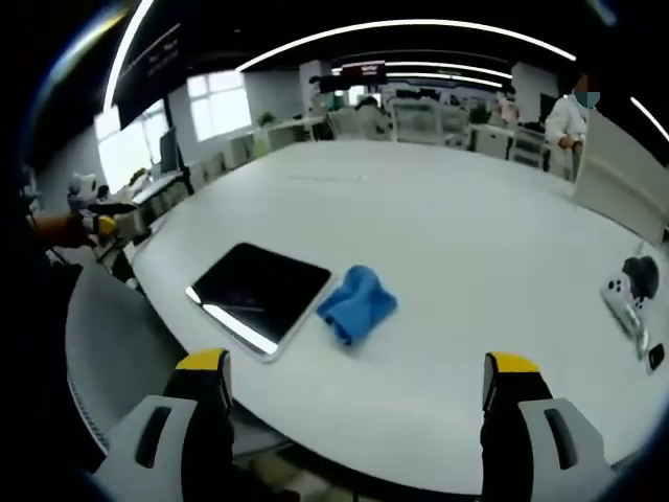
<question>Say which is nearer to the lens: the surface at (325, 97) or the surface at (228, 160). Tell me briefly.</question>
<answer>The surface at (325, 97), I think.</answer>
<question>How much larger is the depth of the surface at (364, 176) than that of the surface at (291, 407)? Tell me briefly.</question>
<answer>The surface at (364, 176) sits 462mm further back.</answer>
<question>Is the surface at (494, 202) at less than 1000mm from the camera? True or false?</question>
<answer>true</answer>
<question>Find the depth of the surface at (206, 177). Tell me briefly.</question>
<answer>It's about 4161mm away.</answer>
<question>How far is the surface at (382, 153) from me, looking through this camera? Tell me briefly.</question>
<answer>871mm from the camera.</answer>
